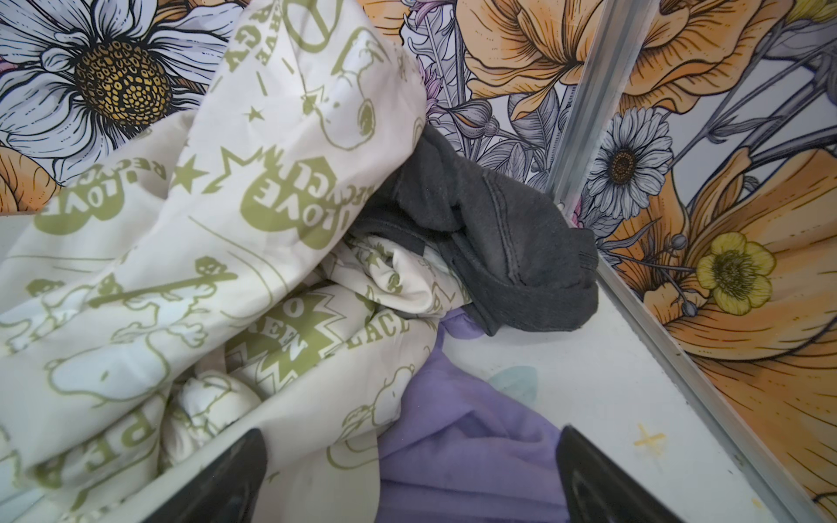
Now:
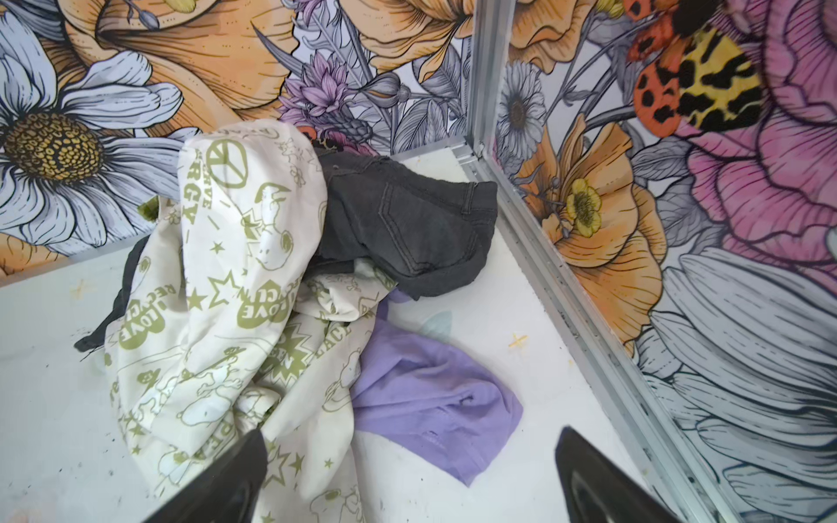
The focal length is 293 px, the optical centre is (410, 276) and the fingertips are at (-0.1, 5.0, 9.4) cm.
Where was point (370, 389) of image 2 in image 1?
[412, 450]
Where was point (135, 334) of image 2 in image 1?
[68, 213]
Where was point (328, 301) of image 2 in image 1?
[385, 272]
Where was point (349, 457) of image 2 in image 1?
out of view
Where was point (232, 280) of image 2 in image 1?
[259, 159]
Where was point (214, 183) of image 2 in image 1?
[283, 30]
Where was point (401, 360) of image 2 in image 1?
[469, 414]
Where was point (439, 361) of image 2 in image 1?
[528, 435]
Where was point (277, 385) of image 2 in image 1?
[263, 387]
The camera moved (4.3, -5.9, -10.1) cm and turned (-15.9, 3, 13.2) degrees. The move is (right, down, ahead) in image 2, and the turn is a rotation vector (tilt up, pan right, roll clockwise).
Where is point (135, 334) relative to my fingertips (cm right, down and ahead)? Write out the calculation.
Match in image 1: (68, 213)
Lens distortion: small
Corrected for the turn = (68, 213) rotated by (15.9, -3, -13.2) degrees = (-12, 211)
Shift in x = -12 − 135 = -147 px
Pixels from centre = -12 − 410 = -422 px
Depth = (focal length × move right − pixels from centre × move ahead) / shift = (293 × 4.3 − (-422) × (-10.1)) / (-147) = (1259.9 − 4262.2) / (-147) = -3002.3 / (-147) = 20.4 cm
Right of the camera ≈ -19.2 cm
Down from the camera ≈ 3.8 cm
Offset = (right, down, depth) − fingertips = (-19.2, 3.8, 20.4) − (-0.1, 5.0, 9.4) = (-19.1, -1.2, 11.0) cm
Would closing now pinch that exact spot? no
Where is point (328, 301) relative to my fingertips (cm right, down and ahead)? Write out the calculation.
Match in image 1: (385, 272)
Lens distortion: small
Corrected for the turn = (385, 272) rotated by (15.9, -3, -13.2) degrees = (358, 197)
Shift in y = 197 − 301 = -104 px
Pixels from centre = 197 − 276 = -79 px
Depth = (focal length × move down − pixels from centre × move ahead) / shift = (293 × (-5.9) − (-79) × (-10.1)) / (-104) = (-1728.7 − 797.9) / (-104) = -2526.6 / (-104) = 24.3 cm
Right of the camera = (x − centre x) × depth / focal length = (328 − 410) × 24.3 / 293 = -6.8 cm
Down from the camera = (y − centre y) × depth / focal length = (301 − 276) × 24.3 / 293 = 2.1 cm
Offset = (right, down, depth) − fingertips = (-6.8, 2.1, 24.3) − (-0.1, 5.0, 9.4) = (-6.7, -2.9, 14.9) cm
Would closing now pinch that exact spot? no
